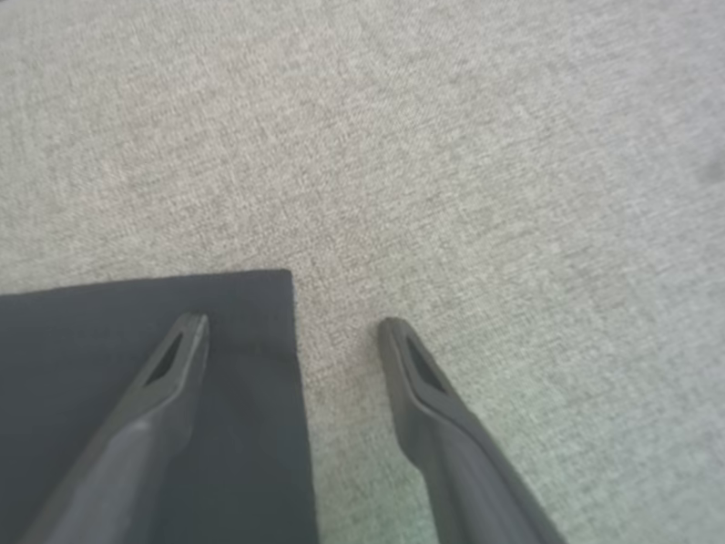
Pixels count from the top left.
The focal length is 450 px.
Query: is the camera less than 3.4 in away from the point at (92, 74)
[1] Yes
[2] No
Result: [2]
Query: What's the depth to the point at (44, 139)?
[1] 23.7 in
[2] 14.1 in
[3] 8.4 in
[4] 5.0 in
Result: [4]
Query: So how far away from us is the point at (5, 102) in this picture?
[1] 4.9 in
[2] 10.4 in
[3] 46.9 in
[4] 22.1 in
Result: [1]
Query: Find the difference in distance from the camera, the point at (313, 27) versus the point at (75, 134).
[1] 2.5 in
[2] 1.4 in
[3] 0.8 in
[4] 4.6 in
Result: [3]
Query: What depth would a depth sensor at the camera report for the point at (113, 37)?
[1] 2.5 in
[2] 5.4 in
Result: [2]
